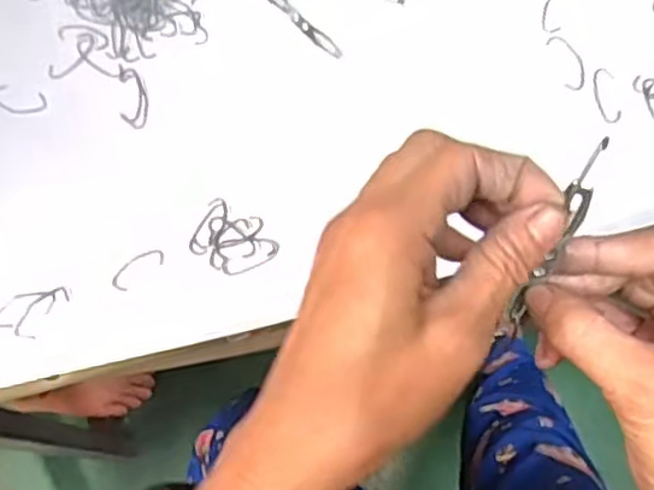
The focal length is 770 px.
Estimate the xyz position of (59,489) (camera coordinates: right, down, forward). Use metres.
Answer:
(-0.402, 0.367, 1.137)

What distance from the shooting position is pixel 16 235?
0.45 meters

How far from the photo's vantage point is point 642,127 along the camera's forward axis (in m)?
0.46

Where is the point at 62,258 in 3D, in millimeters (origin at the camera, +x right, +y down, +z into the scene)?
(-153, 8, 441)

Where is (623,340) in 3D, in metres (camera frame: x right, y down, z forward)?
(0.100, 0.032, 0.260)

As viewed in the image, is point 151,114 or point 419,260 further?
point 151,114

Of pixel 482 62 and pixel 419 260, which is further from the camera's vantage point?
pixel 482 62

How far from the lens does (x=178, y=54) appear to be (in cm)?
48.1

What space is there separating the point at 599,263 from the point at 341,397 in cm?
11.2

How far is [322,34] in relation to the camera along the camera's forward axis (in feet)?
1.58

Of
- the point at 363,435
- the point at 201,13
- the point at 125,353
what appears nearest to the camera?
the point at 363,435

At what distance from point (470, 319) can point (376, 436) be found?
4.4 cm

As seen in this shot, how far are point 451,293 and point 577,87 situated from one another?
28.6 cm

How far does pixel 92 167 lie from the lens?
46.1 centimetres

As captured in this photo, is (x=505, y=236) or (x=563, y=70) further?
(x=563, y=70)

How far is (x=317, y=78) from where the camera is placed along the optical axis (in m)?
0.47

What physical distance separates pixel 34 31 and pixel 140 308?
0.641ft

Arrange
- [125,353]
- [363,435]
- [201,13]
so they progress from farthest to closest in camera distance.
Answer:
[201,13] > [125,353] > [363,435]

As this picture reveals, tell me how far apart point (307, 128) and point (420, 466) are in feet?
2.62

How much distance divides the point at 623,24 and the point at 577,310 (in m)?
0.29

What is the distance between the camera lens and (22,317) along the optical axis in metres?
0.43

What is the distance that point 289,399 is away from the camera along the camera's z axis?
0.726 ft

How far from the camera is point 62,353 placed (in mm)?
429
